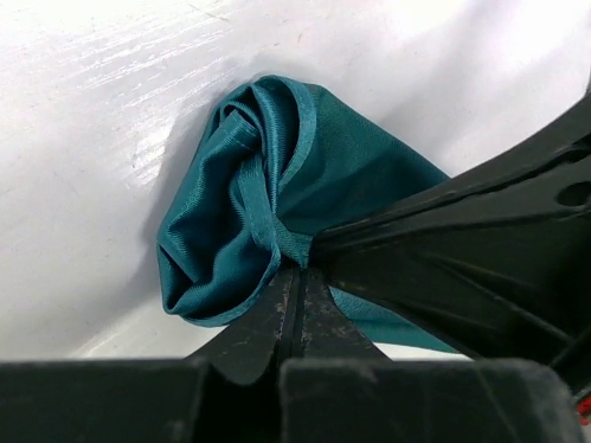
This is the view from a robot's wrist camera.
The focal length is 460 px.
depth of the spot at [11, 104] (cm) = 12.1
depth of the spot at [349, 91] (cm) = 18.4
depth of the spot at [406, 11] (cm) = 18.9
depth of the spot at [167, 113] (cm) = 14.5
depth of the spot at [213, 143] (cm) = 14.4
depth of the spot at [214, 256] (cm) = 15.2
